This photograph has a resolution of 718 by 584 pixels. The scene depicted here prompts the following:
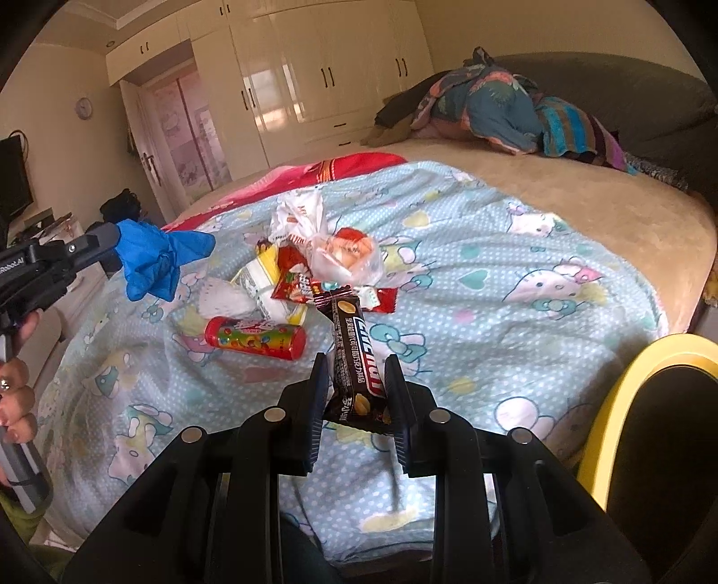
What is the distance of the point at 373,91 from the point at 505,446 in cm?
304.2

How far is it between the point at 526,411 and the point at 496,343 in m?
0.060

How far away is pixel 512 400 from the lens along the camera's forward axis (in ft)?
0.481

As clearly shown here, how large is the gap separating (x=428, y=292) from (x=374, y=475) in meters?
0.178

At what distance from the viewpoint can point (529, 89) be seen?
880 mm

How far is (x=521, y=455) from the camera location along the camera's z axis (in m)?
0.057

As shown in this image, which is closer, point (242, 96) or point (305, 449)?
point (305, 449)

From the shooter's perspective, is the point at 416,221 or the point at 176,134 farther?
the point at 176,134

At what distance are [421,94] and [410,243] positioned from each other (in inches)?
53.82

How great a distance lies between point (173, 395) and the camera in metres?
0.191

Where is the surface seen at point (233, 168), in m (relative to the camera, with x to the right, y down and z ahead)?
(-1.229, -1.252, 2.337)

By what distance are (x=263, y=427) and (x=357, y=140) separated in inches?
115.45

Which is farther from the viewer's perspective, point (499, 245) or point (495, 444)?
point (499, 245)

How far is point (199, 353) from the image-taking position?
0.248 metres

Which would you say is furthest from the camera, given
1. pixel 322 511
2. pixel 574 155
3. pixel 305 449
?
pixel 574 155

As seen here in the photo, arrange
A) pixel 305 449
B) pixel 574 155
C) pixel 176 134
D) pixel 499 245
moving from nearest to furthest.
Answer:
pixel 305 449
pixel 499 245
pixel 574 155
pixel 176 134

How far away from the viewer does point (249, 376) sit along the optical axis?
0.200 meters

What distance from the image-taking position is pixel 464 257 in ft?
0.941

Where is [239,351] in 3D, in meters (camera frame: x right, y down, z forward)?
(-0.105, 0.050, 0.226)

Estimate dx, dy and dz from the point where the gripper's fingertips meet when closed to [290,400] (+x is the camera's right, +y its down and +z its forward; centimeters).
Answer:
(-2.4, -0.1, -4.3)

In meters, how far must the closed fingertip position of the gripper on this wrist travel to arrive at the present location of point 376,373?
0.020

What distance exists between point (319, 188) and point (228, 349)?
0.450 meters

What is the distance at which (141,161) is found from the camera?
70.60 inches

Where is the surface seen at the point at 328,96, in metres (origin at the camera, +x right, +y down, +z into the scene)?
(-0.280, -1.944, 2.184)

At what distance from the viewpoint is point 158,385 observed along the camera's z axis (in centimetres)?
20.6

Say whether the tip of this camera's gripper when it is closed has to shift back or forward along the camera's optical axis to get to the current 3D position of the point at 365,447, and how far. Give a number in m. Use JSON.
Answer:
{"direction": "forward", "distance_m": 0.024}

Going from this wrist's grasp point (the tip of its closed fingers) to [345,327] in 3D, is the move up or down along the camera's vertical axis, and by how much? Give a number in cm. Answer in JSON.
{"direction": "up", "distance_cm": 2.1}
